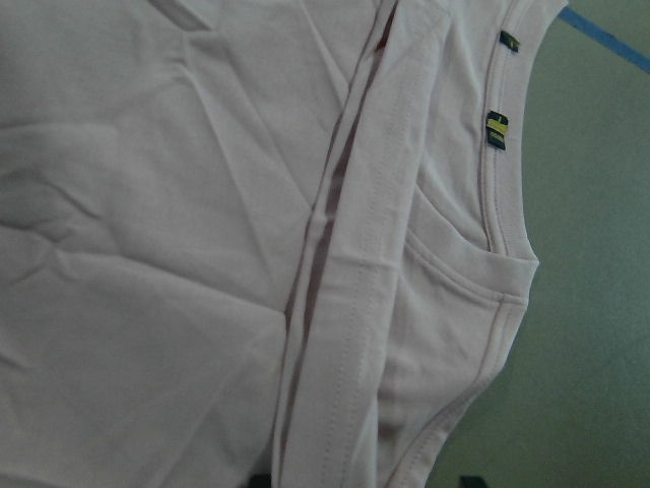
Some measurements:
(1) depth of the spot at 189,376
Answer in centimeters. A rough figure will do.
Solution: 15 centimeters
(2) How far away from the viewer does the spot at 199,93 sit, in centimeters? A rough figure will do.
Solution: 17 centimeters
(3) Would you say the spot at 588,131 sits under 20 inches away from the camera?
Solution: yep
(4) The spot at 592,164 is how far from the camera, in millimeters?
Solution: 251 millimeters
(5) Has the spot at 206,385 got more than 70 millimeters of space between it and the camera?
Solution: yep
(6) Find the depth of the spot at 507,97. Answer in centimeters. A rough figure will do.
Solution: 23 centimeters
